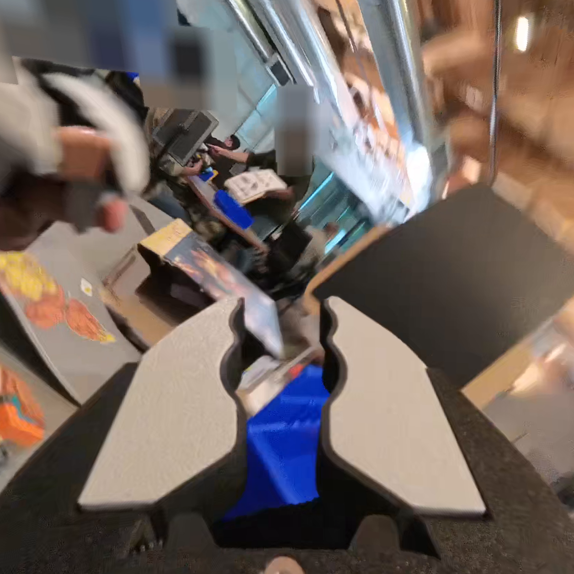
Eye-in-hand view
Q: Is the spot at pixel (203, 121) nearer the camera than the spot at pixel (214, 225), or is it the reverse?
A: The spot at pixel (203, 121).
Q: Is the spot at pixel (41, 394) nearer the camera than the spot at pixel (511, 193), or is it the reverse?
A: The spot at pixel (41, 394).
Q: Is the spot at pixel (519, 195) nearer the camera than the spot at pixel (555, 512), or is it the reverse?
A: The spot at pixel (555, 512).
